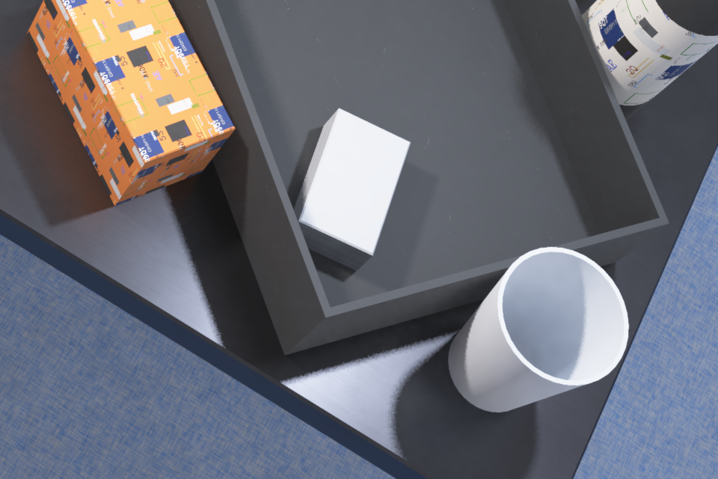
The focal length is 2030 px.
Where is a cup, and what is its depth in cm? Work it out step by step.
Position in the image: (545, 327)
Edges: (512, 264), (555, 393)
Size in the image = √((555 − 512)² + (393 − 264)²) = 136 px
Physical size ≈ 8.4 cm
Distance = focal length × physical size / size in the image = 2030 × 8.4 / 136 = 125.4 cm
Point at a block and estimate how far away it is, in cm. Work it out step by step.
Position in the image: (349, 188)
Edges: (325, 255), (372, 124)
Size in the image = √((372 − 325)² + (255 − 124)²) = 139 px
Physical size ≈ 9.3 cm
Distance = focal length × physical size / size in the image = 2030 × 9.3 / 139 = 135.8 cm
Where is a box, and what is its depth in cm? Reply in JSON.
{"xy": [131, 90], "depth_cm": 122.9}
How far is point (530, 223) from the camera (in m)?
1.384
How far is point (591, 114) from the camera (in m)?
1.378
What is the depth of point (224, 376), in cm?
208.6
